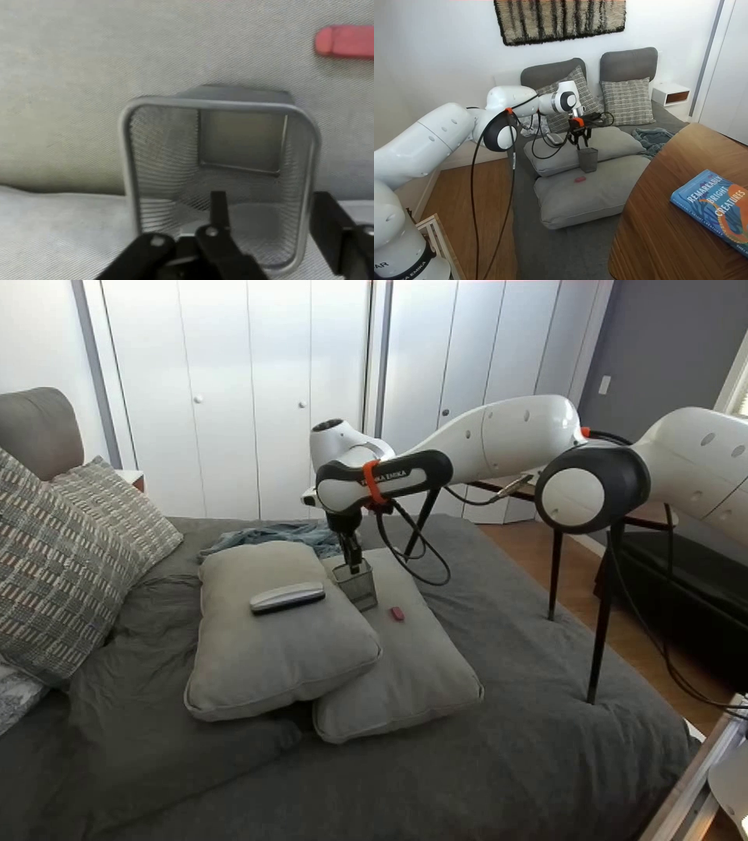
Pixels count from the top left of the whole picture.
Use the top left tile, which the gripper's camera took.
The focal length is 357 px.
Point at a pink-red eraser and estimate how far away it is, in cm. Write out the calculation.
Position in the image: (361, 41)
Edge pixels: (358, 58), (360, 25)
Size in the image = √((360 - 358)² + (58 - 25)²) = 33 px
Actual size ≈ 2.3 cm
Depth = focal length × actual size / size in the image = 357 × 2.3 / 33 = 24.9 cm
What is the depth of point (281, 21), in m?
0.27
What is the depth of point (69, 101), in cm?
30.7
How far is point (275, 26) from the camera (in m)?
0.27
